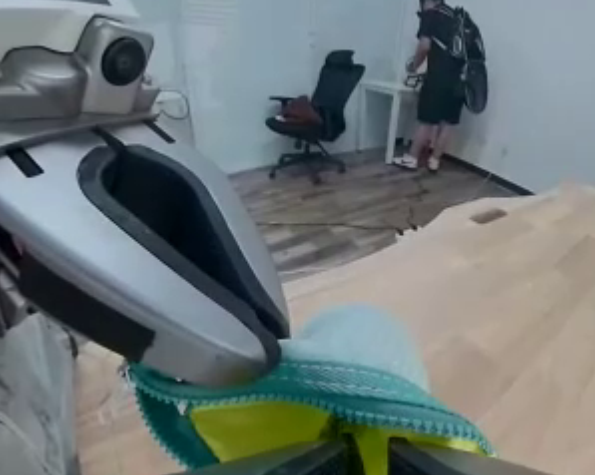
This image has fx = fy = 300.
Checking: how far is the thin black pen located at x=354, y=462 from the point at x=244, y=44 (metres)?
2.991 m.
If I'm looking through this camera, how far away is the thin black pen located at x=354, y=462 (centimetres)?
9.4 cm.
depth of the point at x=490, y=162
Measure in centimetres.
268.4 cm.
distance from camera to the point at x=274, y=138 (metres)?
2.962 m.
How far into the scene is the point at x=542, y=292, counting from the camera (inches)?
12.8 in.
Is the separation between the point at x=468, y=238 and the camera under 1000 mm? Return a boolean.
True
